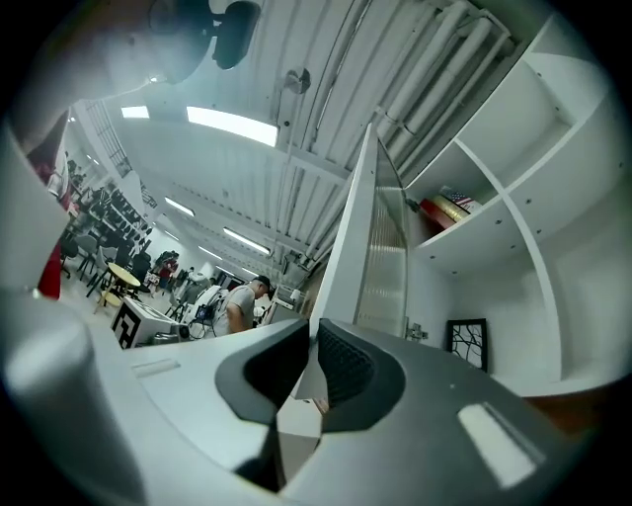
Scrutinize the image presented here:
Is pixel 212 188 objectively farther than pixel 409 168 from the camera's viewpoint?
Yes

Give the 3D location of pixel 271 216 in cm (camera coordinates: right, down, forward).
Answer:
(-86.0, -62.8, 274.3)

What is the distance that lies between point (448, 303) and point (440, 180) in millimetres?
434

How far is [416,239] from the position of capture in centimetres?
41.4

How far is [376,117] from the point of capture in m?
0.991

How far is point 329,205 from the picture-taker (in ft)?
6.778

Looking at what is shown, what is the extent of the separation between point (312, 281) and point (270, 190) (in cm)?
199.6

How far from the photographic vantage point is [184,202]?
2.949 m

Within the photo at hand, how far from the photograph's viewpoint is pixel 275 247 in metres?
3.449

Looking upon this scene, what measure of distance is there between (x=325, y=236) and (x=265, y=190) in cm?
120.5

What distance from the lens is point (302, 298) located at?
108.54 inches

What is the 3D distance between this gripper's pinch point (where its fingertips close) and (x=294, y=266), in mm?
3486

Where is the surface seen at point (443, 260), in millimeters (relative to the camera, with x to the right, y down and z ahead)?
(369, 30, 354)

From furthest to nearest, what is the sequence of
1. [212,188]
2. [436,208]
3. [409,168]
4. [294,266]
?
[294,266] → [212,188] → [409,168] → [436,208]

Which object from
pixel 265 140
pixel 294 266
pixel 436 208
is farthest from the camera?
pixel 294 266

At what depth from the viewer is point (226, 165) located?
6.391 feet

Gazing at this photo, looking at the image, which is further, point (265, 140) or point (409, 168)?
point (265, 140)

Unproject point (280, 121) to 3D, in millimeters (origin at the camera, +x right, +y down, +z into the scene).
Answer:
(-363, -1325, 1234)

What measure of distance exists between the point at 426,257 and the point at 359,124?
1371 millimetres

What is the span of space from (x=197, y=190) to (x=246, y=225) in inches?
56.80

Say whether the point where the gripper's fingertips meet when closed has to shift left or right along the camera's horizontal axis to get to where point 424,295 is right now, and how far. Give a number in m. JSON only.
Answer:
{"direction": "right", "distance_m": 0.288}

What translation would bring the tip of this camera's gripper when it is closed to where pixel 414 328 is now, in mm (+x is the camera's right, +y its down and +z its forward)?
(233, 128, 178)

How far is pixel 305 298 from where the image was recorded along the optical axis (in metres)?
2.964

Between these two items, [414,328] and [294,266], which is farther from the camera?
[294,266]

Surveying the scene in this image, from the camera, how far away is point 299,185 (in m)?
1.937

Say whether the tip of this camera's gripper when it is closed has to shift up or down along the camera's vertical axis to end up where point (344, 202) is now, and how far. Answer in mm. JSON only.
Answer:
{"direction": "up", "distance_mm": 542}

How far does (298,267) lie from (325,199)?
1.874 m
